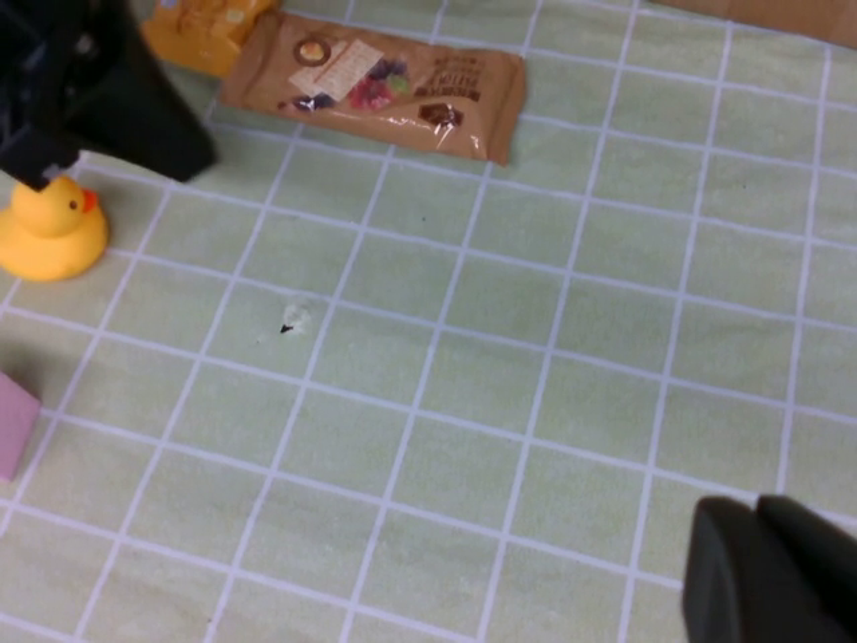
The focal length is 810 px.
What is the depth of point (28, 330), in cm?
36.0
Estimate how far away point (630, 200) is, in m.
0.371
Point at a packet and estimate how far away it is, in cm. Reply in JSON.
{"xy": [421, 97], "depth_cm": 38.2}
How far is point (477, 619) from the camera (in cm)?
29.8
